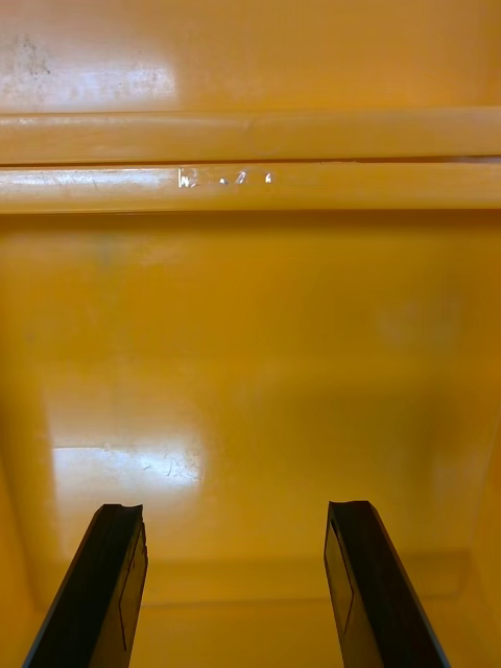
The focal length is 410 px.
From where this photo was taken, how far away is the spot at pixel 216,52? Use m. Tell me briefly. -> Looking through the camera, the spot at pixel 216,52 is about 0.18 metres away.
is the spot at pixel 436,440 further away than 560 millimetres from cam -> No.
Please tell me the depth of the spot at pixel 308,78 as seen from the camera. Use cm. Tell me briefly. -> The estimated depth of the spot at pixel 308,78 from the camera is 19 centimetres.
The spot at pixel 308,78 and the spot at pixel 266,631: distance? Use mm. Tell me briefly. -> The spot at pixel 308,78 and the spot at pixel 266,631 are 330 millimetres apart.
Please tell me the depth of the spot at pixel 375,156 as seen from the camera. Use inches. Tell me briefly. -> The z-distance from the camera to the spot at pixel 375,156 is 5 inches.
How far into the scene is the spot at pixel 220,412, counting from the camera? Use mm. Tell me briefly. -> In camera coordinates, the spot at pixel 220,412 has a depth of 239 millimetres.
